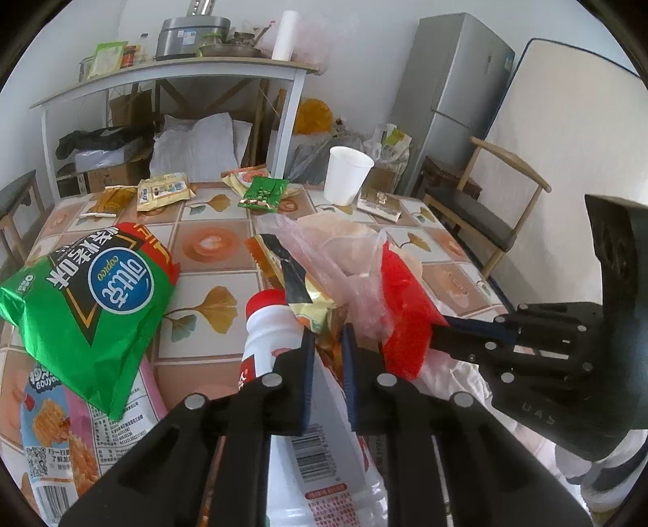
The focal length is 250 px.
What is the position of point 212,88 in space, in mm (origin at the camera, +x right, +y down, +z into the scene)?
(-756, -1242, 1212)

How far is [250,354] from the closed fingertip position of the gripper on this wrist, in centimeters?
4.4

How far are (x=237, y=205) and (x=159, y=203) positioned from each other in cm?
11.8

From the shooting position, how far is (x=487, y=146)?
2.795ft

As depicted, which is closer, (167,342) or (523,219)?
(167,342)

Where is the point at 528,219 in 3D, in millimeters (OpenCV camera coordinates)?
(1159, -306, 1038)

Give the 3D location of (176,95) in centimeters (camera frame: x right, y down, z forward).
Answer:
(-98.1, -118.3, 111.6)

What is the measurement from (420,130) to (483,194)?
0.62 metres

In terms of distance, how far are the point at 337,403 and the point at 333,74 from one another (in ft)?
7.01

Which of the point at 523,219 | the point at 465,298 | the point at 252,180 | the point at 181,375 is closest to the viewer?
the point at 181,375

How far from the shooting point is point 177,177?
12.72 inches

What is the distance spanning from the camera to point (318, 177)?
1.21 metres

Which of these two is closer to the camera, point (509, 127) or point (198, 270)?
point (198, 270)

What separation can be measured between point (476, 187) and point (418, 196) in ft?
1.43

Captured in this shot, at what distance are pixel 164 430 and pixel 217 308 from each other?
0.16 m

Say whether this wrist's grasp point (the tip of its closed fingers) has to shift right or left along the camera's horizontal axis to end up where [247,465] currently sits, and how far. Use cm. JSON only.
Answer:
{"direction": "left", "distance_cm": 1.8}

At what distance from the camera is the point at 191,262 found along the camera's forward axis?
0.23 meters

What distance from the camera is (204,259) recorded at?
9.53 inches

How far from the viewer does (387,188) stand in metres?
1.47

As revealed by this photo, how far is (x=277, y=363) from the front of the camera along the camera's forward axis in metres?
0.09

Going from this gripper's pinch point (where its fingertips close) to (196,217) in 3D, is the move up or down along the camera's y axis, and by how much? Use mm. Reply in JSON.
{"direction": "up", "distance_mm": 109}

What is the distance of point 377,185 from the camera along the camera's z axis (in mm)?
1437

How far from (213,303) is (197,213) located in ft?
0.53

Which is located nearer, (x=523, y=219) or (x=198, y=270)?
(x=198, y=270)

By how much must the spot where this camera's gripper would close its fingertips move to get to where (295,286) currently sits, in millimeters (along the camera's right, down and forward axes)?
(-15, -28, -2)

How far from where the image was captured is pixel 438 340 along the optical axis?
145 mm

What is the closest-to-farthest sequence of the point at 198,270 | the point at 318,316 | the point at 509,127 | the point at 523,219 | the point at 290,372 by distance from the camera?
the point at 290,372
the point at 318,316
the point at 198,270
the point at 523,219
the point at 509,127
